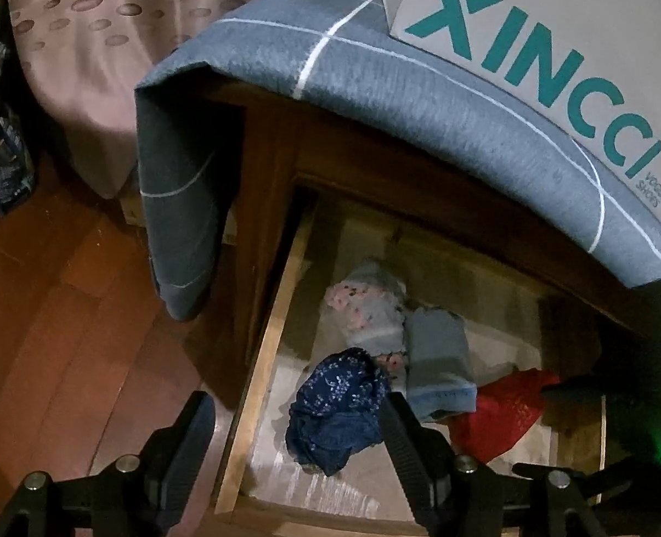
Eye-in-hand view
Question: Estimate depth: the wooden drawer at (258,382). (in cm)
Answer: Around 18.6 cm.

Question: In this picture, how far from the camera is the blue-grey checked cloth at (356,74)? (in cm)
Answer: The depth is 8.3 cm.

Question: How far does the camera sit from the spot at (150,135)? (in cm)
Answer: The camera is 11.1 cm from the spot at (150,135).

Question: Find the distance between the spot at (298,449) and the camera. (in cm)
Answer: 21.9 cm.

Question: Quick sanity check: the spot at (352,437) more than 30 cm out from the camera?
Answer: No

Question: How far is the spot at (115,264) from me, looking through this camera? (in cm)
Answer: 52.7 cm.

